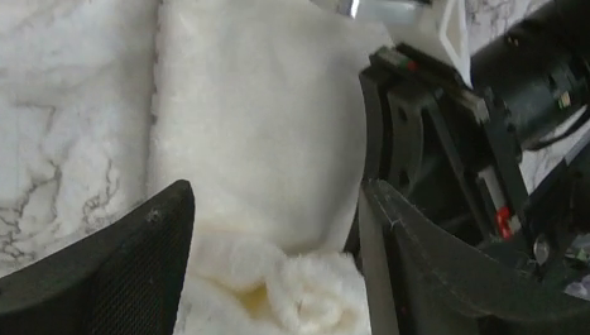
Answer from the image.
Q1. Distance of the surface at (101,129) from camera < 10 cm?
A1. no

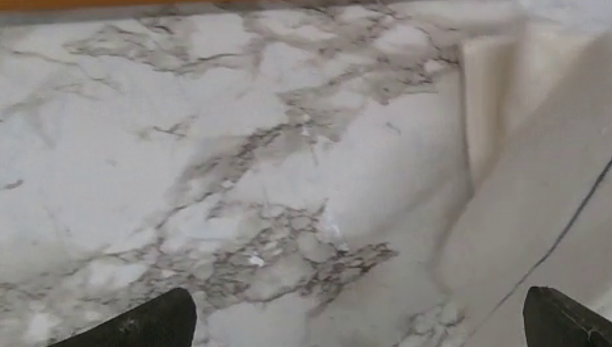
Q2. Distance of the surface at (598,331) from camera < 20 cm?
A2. yes

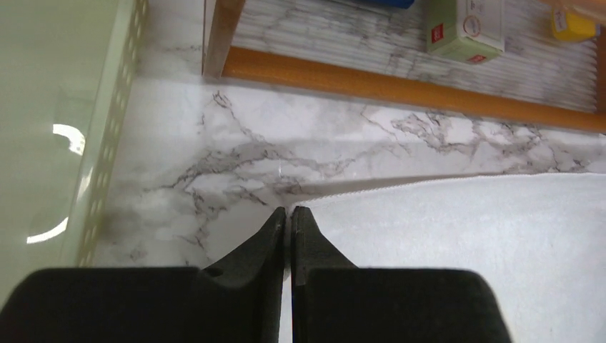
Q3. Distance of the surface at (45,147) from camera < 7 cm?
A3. no

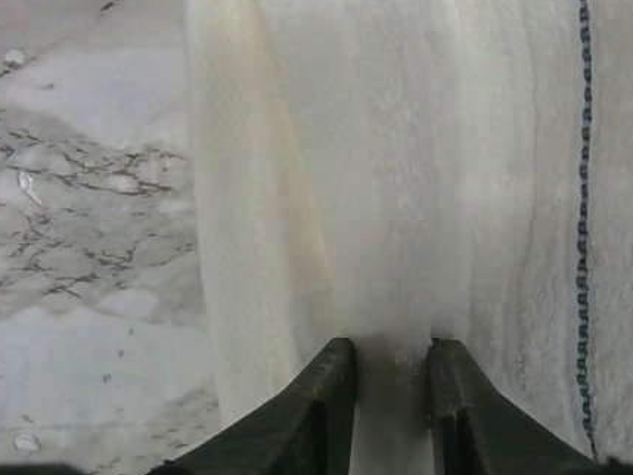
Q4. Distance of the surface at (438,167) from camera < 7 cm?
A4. no

